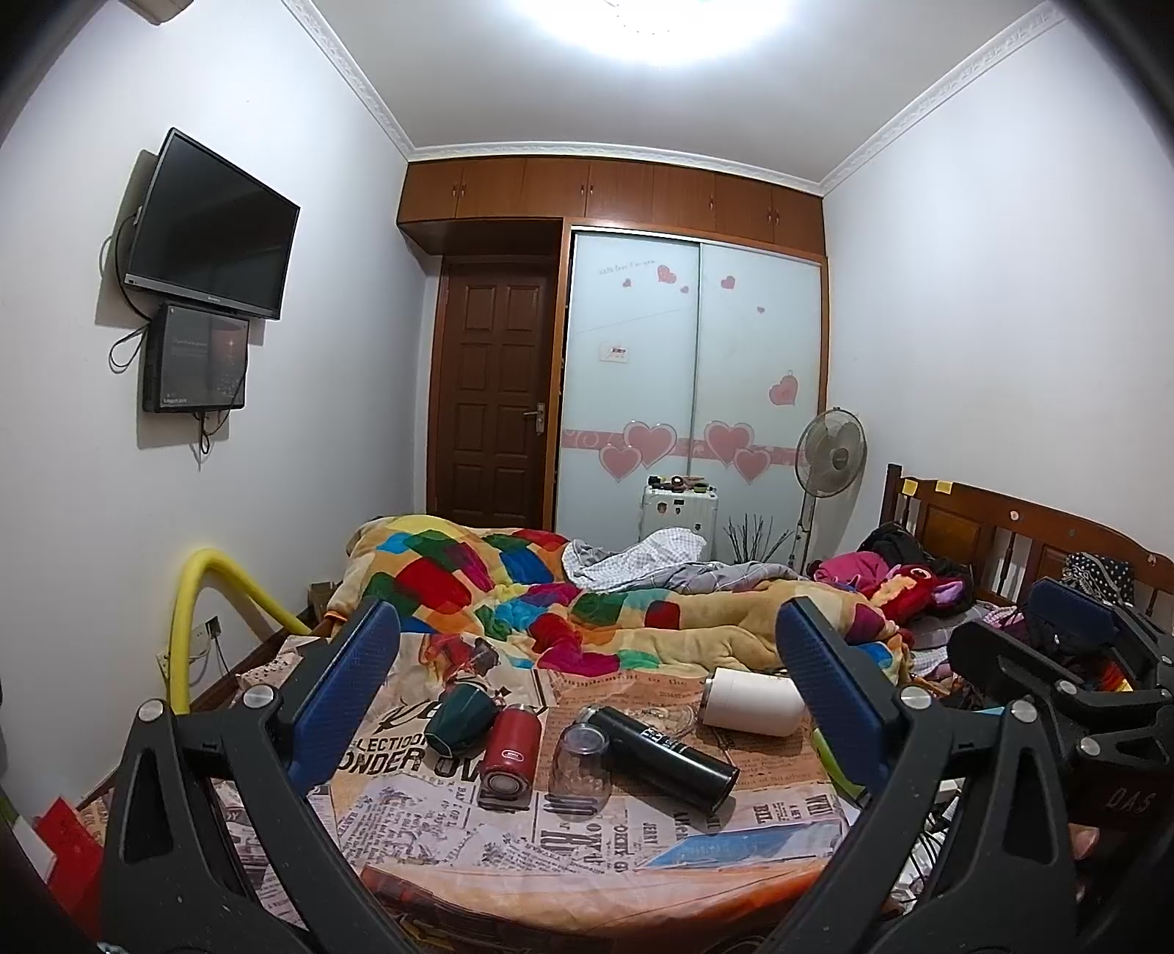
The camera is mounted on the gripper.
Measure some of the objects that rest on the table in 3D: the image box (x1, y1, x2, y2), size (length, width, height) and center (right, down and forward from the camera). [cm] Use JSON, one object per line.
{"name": "red tumbler", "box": [480, 704, 542, 800], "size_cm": [10.7, 5.6, 5.9], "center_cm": [-8.6, 33.1, 46.0]}

